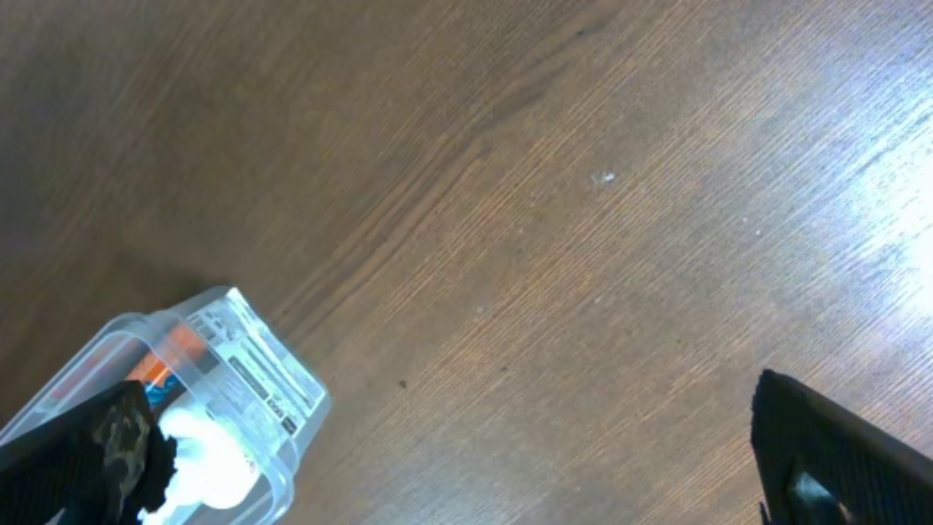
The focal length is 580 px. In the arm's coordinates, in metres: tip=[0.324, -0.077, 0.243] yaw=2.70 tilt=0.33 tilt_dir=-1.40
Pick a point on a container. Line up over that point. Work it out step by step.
Container: at (231, 363)
Spot straight below the gripper: (514, 193)
Gap right in the picture: about -0.157 m
Gap up in the picture: about -0.099 m
Picture right, in the arm's axes = (cos(yaw), sin(yaw)) = (cos(2.70), sin(2.70)) = (-0.904, 0.427)
Picture up, in the arm's axes = (-sin(yaw), cos(yaw)) = (-0.427, -0.904)
Move = gap right * picture right + gap up * picture up = -0.157 * (-0.904, 0.427) + (-0.099) * (-0.427, -0.904) = (0.184, 0.022) m
New position = tip + move = (0.324, -0.077) + (0.184, 0.022) = (0.508, -0.055) m
Length of the move = sqrt(0.184^2 + 0.022^2) = 0.185 m
Lined up already (within 0.02 m)? 0.185 >= 0.02, so no
